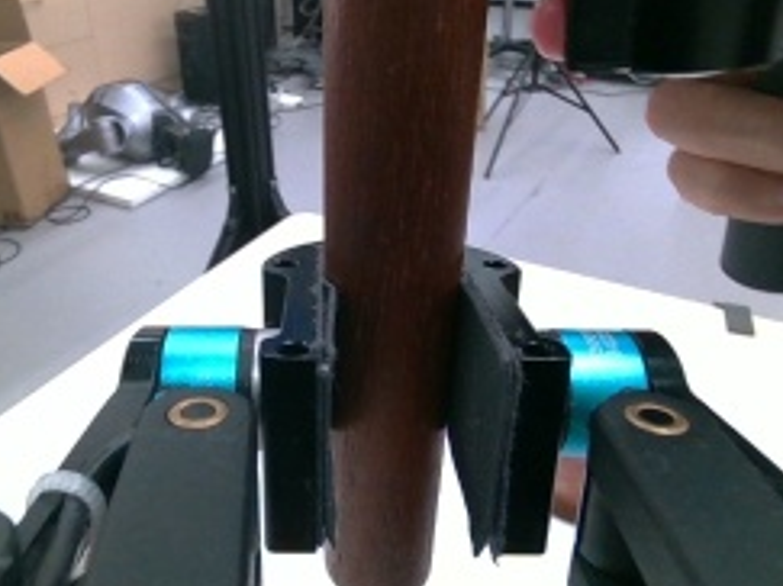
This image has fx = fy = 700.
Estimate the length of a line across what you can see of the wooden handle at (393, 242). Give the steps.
Physical size ≈ 1.8 cm
Edges: (327, 238), (461, 248)
Size in pixels = √((461 − 327)² + (248 − 238)²) = 134 px
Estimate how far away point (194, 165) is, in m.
2.500
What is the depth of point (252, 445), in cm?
6.8
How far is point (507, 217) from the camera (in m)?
2.170
